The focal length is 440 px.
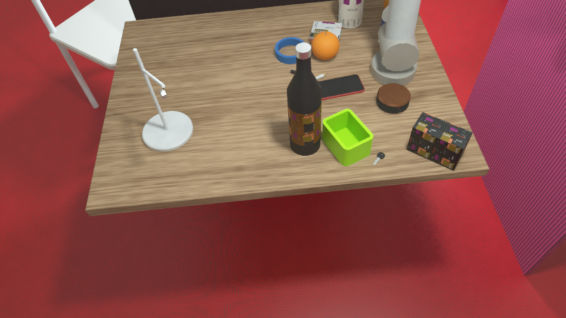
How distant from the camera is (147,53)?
134.0 cm

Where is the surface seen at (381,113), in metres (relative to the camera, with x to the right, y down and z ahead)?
(0.255, -0.117, 1.145)

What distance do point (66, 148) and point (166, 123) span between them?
121.2cm

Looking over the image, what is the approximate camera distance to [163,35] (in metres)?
1.389

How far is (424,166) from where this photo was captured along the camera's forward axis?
3.409 feet

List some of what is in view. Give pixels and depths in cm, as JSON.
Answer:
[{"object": "box", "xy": [438, 141], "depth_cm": 98.6}, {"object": "can", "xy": [393, 98], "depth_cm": 112.7}, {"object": "bin", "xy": [349, 135], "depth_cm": 110.3}, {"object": "bottle", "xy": [304, 105], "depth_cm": 93.5}]

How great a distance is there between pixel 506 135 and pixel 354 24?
0.747 m

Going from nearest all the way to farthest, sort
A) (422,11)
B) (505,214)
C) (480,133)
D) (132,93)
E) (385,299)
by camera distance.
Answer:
(132,93) < (385,299) < (505,214) < (480,133) < (422,11)

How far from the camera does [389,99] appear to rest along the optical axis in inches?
44.36

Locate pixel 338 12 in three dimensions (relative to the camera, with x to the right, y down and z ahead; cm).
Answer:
(16.9, -44.5, 133.5)

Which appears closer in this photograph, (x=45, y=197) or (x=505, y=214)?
(x=505, y=214)

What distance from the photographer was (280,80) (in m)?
1.240

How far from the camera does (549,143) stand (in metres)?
1.377

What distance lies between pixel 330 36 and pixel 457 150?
1.587 feet

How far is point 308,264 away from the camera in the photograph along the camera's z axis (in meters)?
1.674

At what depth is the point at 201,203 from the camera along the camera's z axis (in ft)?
3.406

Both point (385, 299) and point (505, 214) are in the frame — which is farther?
point (505, 214)

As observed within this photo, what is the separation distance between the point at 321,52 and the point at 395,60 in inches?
8.29
